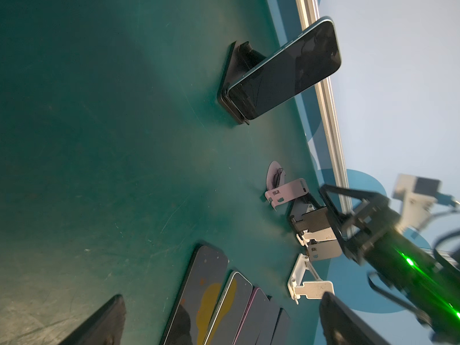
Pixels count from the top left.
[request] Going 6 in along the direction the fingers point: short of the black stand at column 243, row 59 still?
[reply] Yep.
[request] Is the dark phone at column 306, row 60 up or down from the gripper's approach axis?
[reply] Up.
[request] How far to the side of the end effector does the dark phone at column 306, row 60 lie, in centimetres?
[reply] 11.0 cm right.
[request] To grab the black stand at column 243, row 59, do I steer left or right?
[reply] Right.
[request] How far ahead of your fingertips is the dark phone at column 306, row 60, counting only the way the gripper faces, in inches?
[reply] Around 8.9 in.
